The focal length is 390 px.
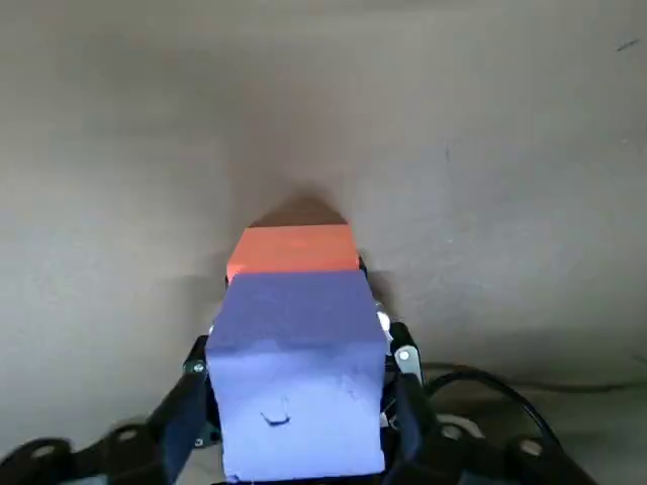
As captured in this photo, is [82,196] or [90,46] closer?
[90,46]

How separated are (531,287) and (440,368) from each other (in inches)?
3.21

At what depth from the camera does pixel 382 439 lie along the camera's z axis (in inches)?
5.51

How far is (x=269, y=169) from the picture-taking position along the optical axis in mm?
223

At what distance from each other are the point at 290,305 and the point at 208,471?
236 mm

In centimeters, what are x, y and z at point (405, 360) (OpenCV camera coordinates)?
(3.1, 4.5, 15.2)

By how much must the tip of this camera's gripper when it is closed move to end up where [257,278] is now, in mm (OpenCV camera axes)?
(-19, -41, 6)

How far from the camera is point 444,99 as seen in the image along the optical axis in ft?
0.694

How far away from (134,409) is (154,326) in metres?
0.074

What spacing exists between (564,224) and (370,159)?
12.6cm

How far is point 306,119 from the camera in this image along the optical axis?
0.214 m

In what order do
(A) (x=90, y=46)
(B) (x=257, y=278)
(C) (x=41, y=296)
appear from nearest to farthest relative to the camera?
(B) (x=257, y=278) → (A) (x=90, y=46) → (C) (x=41, y=296)

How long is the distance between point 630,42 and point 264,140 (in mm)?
199

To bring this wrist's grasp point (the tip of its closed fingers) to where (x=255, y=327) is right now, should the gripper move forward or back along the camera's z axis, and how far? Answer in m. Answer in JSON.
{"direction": "back", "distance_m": 0.025}

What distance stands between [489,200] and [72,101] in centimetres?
24.1

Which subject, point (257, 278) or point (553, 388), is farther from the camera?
point (553, 388)

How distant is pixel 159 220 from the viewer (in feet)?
0.766

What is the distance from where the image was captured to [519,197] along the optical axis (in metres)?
0.231

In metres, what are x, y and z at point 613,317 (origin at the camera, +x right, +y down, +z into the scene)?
(0.193, 0.049, 0.260)

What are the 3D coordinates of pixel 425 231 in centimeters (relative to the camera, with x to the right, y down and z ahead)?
(6.1, -0.8, 23.8)

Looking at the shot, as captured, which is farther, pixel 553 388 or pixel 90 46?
pixel 553 388

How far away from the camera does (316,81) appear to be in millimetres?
207

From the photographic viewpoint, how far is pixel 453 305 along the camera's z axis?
10.04 inches

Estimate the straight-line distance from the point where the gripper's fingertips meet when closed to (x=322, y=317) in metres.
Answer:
0.038

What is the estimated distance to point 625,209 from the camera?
9.21 inches

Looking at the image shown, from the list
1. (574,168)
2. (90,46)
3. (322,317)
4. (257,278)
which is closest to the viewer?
(322,317)

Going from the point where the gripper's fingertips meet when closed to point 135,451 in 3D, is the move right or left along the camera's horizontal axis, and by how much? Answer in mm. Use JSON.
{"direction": "left", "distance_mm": 37}
